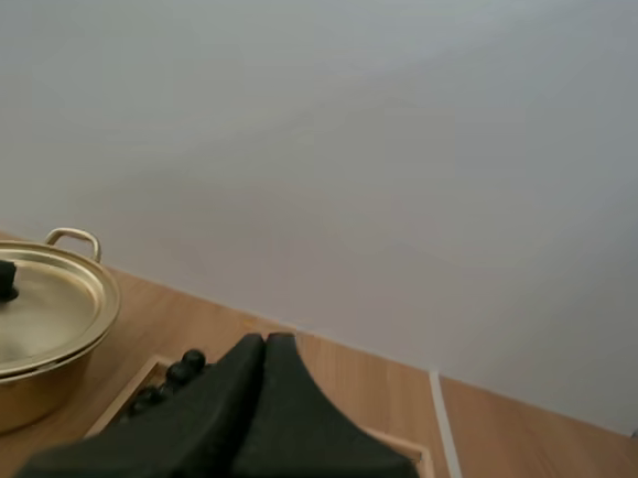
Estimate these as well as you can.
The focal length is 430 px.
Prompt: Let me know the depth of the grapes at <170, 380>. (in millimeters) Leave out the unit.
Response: 336

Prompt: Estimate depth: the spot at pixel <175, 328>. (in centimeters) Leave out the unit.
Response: 46.1

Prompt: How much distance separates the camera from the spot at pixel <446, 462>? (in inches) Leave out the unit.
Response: 15.8

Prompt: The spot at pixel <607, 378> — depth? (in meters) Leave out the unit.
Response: 0.507

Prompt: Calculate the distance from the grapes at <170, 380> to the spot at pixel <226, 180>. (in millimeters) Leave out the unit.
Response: 226

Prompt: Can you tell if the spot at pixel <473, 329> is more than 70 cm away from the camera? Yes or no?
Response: no

